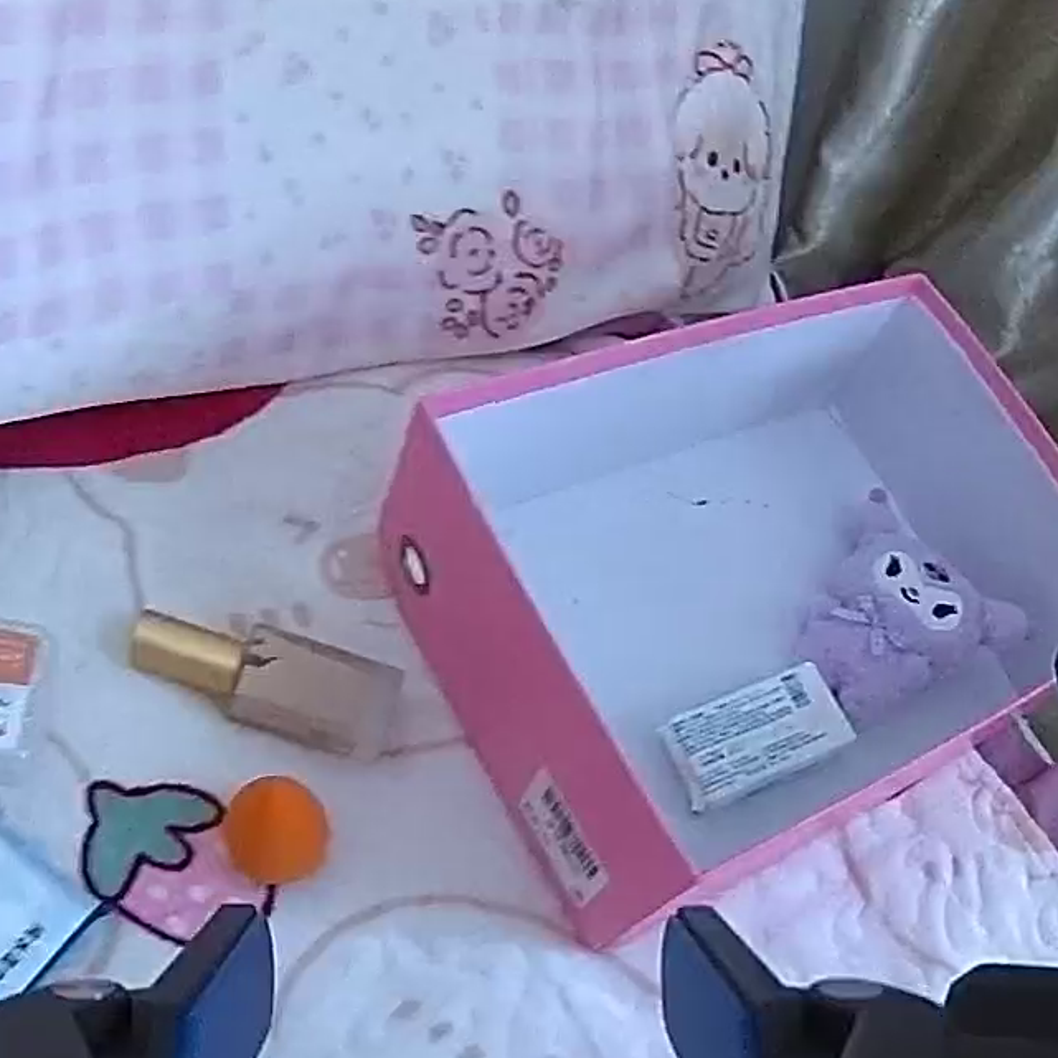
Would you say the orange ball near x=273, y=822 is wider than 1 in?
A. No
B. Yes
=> B
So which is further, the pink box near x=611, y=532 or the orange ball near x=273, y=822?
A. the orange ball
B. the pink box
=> B
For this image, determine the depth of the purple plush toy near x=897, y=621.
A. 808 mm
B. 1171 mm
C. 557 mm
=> C
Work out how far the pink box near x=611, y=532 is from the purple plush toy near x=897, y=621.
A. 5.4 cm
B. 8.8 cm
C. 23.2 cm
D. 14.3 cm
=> D
